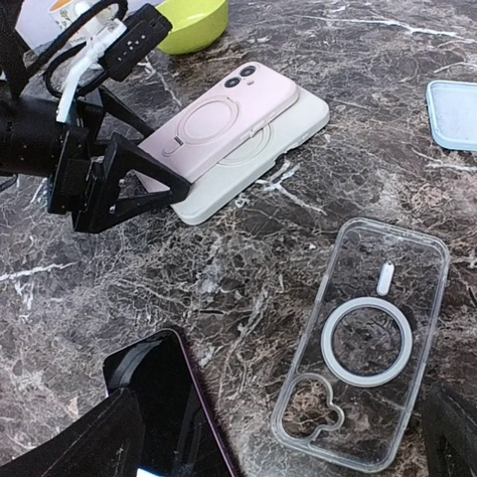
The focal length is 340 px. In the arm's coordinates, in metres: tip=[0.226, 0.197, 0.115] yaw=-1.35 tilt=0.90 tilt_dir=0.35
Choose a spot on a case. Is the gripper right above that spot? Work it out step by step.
Case: pixel (347, 424)
Spot straight below the gripper: (313, 401)
Error right in the picture ≈ 0.020 m
Error up in the picture ≈ -0.016 m
Picture right, in the arm's axes = (cos(yaw), sin(yaw)) = (cos(-1.35), sin(-1.35)) = (0.219, -0.976)
Picture up, in the arm's axes = (-sin(yaw), cos(yaw)) = (0.976, 0.219)
Move = error right × picture right + error up × picture up = 0.020 × (0.219, -0.976) + (-0.016) × (0.976, 0.219) = (-0.011, -0.023) m
Goal = tip + move = (0.226, 0.197) + (-0.011, -0.023) = (0.215, 0.174) m
Length of the move = √((-0.011)² + (-0.023)²) = 0.025 m
Lined up (within 0.02 m)? 0.025 ≥ 0.02, so no
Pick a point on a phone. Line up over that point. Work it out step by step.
Phone: pixel (254, 93)
Spot straight below the gripper: (313, 401)
Error right in the picture ≈ -0.036 m
Error up in the picture ≈ 0.233 m
Picture right, in the arm's axes = (cos(yaw), sin(yaw)) = (cos(-1.35), sin(-1.35)) = (0.219, -0.976)
Picture up, in the arm's axes = (-sin(yaw), cos(yaw)) = (0.976, 0.219)
Move = error right × picture right + error up × picture up = -0.036 × (0.219, -0.976) + 0.233 × (0.976, 0.219) = (0.220, 0.086) m
Goal = tip + move = (0.226, 0.197) + (0.220, 0.086) = (0.446, 0.283) m
Length of the move = √(0.220² + 0.086²) = 0.236 m
Lined up to begin with (within 0.02 m)? 0.236 ≥ 0.02, so no
